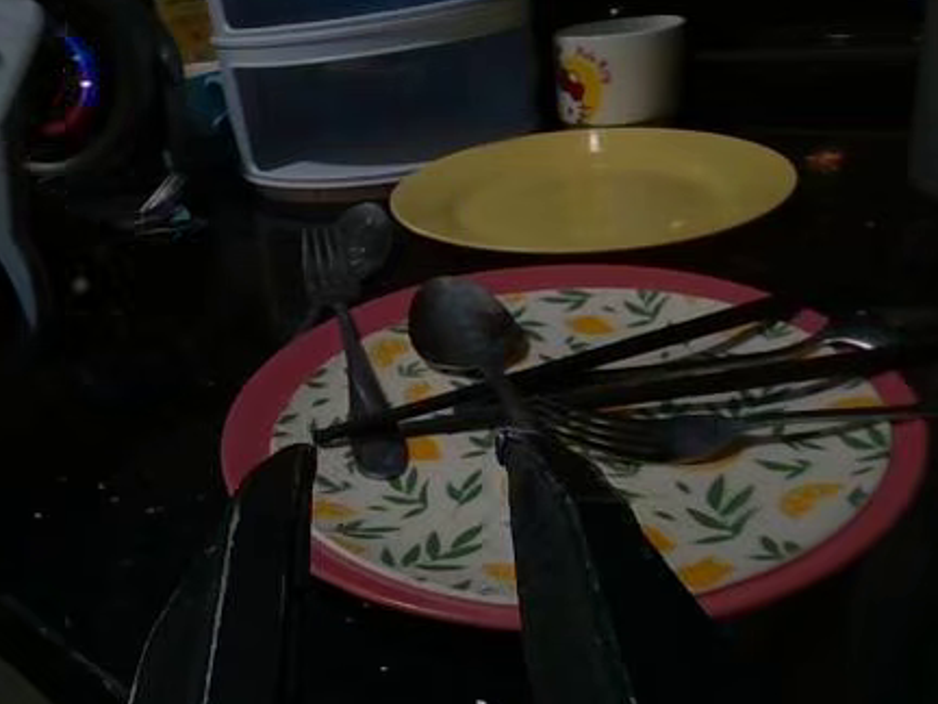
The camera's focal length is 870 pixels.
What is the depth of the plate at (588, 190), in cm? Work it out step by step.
Physical size ~ 21.1 cm
Endpoints: (396, 190), (791, 190)
Size in the image = 791 - 396 = 395 px
Distance from the camera = focal length * physical size / size in the image = 870 * 21.1 / 395 = 46.5 cm
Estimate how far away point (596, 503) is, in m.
0.089
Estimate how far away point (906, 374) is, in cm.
30.2
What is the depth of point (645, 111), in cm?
56.1
